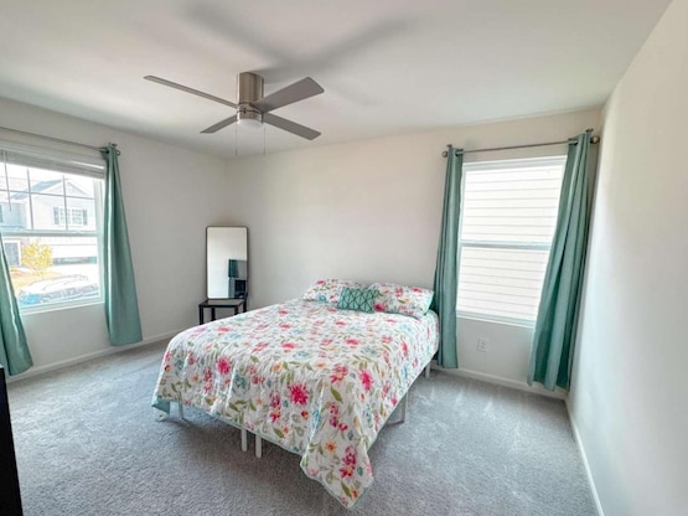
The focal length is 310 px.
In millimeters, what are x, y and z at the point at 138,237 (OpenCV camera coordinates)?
(-2346, -228, 3459)

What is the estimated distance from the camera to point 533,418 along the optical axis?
96.2 inches

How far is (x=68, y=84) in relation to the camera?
223 centimetres

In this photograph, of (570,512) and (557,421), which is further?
(557,421)

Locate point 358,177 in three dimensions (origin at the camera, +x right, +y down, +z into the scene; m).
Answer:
(0.15, -0.88, 3.57)

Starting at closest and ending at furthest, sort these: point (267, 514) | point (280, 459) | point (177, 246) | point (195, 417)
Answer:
1. point (267, 514)
2. point (280, 459)
3. point (195, 417)
4. point (177, 246)

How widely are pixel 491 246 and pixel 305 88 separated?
222 centimetres

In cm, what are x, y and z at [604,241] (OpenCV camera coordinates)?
(166, -10, 212)

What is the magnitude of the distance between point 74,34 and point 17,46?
444mm

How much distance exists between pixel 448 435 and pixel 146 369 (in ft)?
9.11

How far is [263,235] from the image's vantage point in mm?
4229

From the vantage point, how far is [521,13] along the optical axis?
1.55 meters

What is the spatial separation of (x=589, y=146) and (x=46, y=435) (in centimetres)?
443

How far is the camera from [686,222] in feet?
3.74

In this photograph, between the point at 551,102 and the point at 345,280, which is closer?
the point at 551,102

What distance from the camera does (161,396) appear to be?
2064mm

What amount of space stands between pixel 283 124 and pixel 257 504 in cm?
222

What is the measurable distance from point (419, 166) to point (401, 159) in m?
0.22

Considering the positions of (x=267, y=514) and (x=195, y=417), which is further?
(x=195, y=417)

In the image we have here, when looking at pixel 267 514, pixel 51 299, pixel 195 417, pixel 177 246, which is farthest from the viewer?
pixel 177 246

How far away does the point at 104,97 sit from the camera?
2.44 m

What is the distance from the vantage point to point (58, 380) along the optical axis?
2.64 m

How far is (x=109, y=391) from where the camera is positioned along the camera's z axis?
250cm
